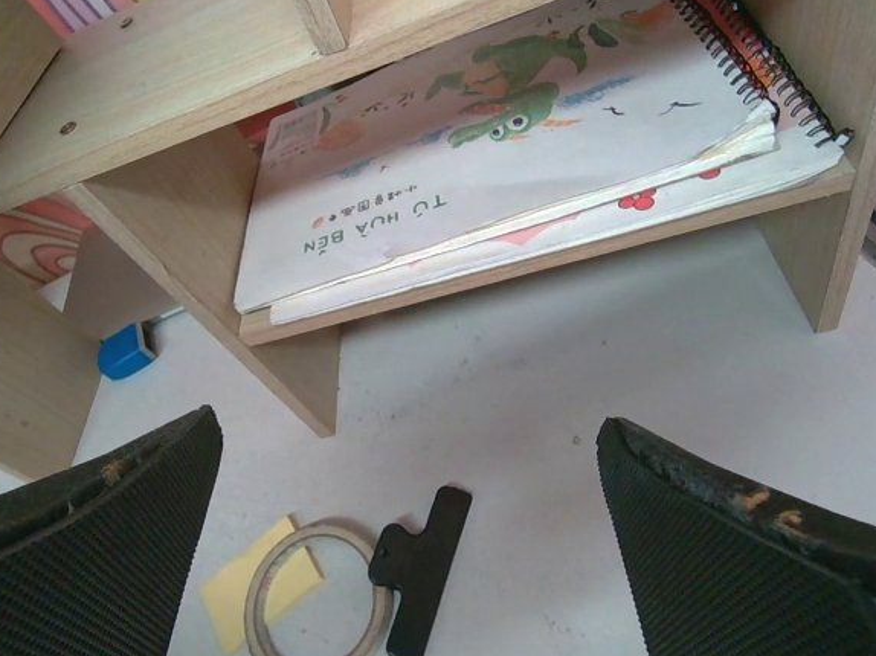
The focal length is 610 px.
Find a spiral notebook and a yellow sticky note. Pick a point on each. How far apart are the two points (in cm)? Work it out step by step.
Spiral notebook: pixel (591, 99), depth ≈ 31.7 cm
Yellow sticky note: pixel (225, 594), depth ≈ 39.3 cm
Difference across the image ≈ 36.3 cm
Depth difference = 39.3 − 31.7 = 7.6 cm
Distance = √(difference across the image² + depth difference²) = √(36.3² + 7.6²) = 37.1 cm
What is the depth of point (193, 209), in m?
0.326
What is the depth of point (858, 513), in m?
0.298
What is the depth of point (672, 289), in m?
0.405
